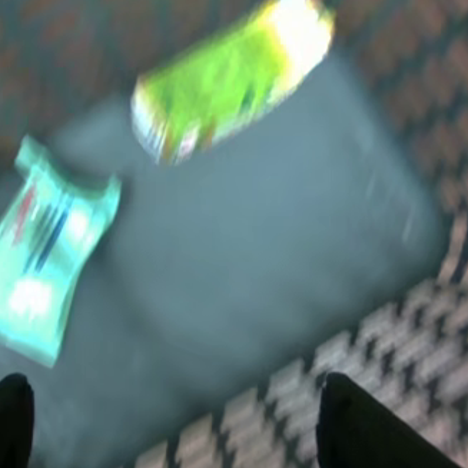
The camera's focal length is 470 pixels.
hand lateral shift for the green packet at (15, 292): 10.5 centimetres to the left
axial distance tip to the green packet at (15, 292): 19.8 centimetres
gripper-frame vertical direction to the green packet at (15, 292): down
